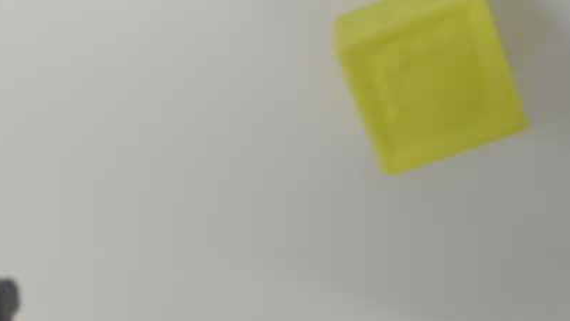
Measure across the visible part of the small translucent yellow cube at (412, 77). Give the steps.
Actual span ≈ 5.5 cm
Edge pixels: (353, 98), (501, 46)
Apparent span = √((501 - 353)² + (98 - 46)²) = 157 px
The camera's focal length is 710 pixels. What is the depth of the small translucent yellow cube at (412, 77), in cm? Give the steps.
Depth = focal length · actual span / apparent span = 710 · 5.5 / 157 = 24.9 cm
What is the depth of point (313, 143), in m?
0.316
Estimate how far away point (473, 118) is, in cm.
25.9
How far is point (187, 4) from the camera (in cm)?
30.0
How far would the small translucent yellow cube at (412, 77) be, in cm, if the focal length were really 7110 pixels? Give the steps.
Depth = focal length · actual span / apparent span = 7110 · 5.5 / 157 = 249.1 cm
